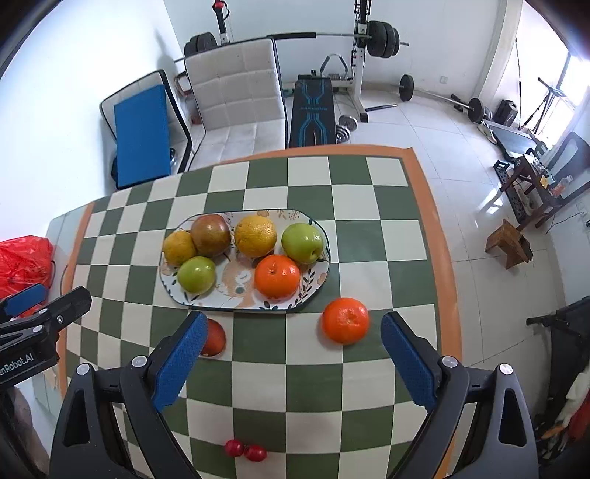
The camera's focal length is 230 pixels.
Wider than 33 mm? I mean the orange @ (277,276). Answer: Yes.
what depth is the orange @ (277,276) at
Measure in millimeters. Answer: 288 mm.
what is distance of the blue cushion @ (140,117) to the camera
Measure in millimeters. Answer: 707 mm.
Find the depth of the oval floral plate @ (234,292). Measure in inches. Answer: 13.0 in.
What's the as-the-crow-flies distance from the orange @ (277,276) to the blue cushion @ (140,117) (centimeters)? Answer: 99.7 cm.
